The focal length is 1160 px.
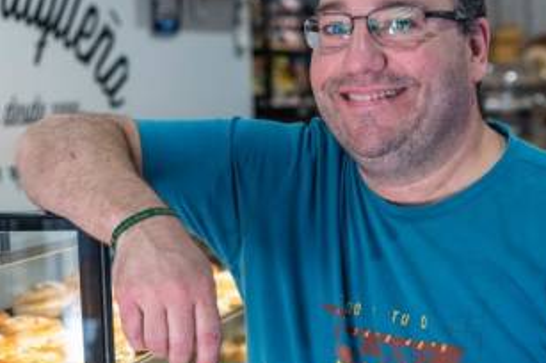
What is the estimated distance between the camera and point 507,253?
147cm

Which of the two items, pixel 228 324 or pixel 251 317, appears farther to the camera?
pixel 228 324

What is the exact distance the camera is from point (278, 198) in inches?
67.0

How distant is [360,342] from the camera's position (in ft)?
5.14

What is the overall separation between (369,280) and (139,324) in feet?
1.21

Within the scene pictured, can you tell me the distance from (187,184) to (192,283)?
1.52ft

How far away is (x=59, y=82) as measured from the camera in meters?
4.63

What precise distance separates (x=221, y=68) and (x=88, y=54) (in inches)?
57.7

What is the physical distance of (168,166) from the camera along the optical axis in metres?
1.76

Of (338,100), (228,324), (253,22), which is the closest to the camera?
(338,100)

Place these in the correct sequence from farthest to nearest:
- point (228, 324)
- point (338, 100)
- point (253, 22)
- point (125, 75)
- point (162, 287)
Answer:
point (253, 22) → point (125, 75) → point (228, 324) → point (338, 100) → point (162, 287)

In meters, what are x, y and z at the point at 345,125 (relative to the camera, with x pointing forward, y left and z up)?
(1.54, -0.10, 0.07)

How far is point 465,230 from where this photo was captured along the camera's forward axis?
1.50 metres

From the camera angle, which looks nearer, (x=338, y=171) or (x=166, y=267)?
(x=166, y=267)

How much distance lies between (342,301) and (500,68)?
6.71 metres

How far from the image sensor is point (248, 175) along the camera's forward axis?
5.72ft

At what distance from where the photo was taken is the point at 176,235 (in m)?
1.38

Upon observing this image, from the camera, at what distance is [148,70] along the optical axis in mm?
5372

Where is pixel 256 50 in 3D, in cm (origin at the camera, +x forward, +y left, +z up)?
(715, 10, 80)

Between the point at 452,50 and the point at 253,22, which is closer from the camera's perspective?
the point at 452,50

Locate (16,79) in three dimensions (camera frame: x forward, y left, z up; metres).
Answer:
(4.34, 0.96, 0.38)

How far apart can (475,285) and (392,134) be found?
220mm

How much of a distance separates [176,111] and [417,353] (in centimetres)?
427
